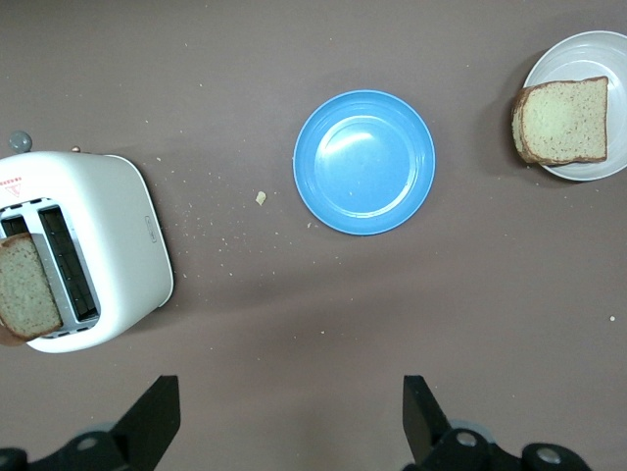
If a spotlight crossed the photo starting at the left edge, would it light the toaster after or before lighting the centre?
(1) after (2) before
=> 2
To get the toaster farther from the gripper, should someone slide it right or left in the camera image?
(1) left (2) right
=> 1
